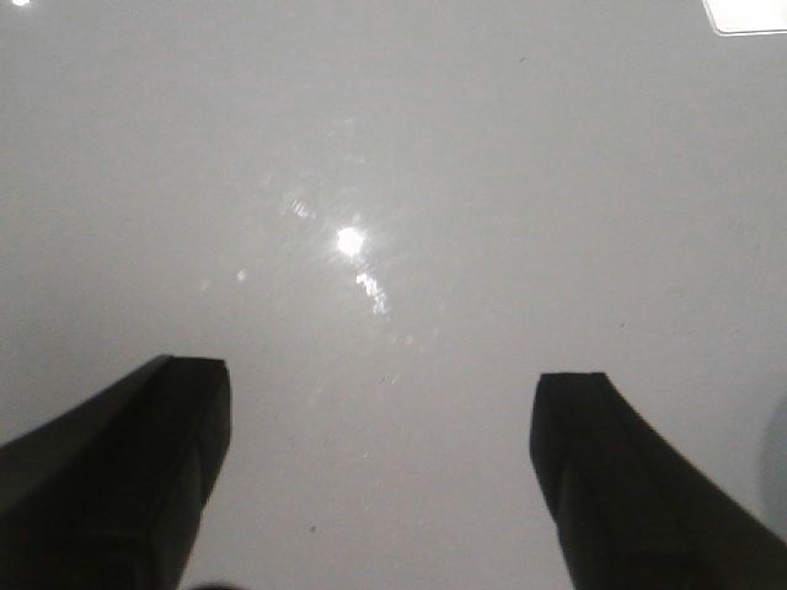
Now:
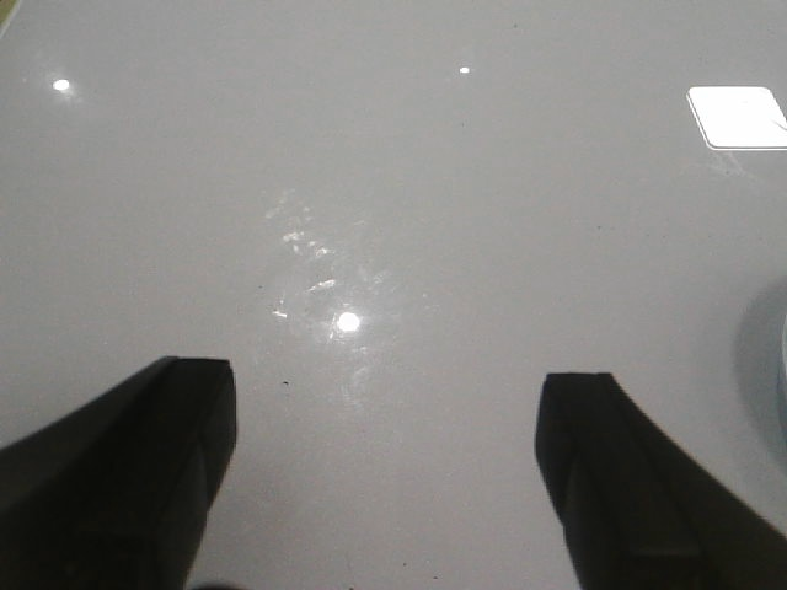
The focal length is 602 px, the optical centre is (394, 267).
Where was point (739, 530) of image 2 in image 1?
on the gripper
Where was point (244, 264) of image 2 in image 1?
[250, 397]
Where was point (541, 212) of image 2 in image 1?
[556, 310]
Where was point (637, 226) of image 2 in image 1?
[657, 323]
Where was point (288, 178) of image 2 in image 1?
[286, 284]
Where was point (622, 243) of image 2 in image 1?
[642, 346]
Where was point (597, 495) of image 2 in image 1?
on the gripper
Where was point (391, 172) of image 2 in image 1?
[395, 268]
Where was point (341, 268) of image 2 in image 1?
[351, 395]
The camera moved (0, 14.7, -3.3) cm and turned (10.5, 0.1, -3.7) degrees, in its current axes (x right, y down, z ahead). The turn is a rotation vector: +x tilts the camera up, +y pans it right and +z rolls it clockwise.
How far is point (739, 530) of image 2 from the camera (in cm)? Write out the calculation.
Match in image 1: it moves with the camera, so can't triangulate
Depth ≈ 7.2 cm
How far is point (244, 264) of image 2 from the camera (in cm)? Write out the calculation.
Match in image 1: (250, 397)
Lens distortion: small
Corrected for the turn = (250, 397) rotated by (-10.5, -0.1, 3.7) degrees = (228, 508)
Parallax in y = 508 - 264 = 244 px
Pixels from centre = 508 - 267 = 241 px
Depth = (focal length × move down - pixels from centre × move ahead) / parallax = (602 × 14.7 - 241 × (-3.3)) / 244 = (8849.4 - (-795.3)) / 244 = 9644.7 / 244 = 39.5 cm
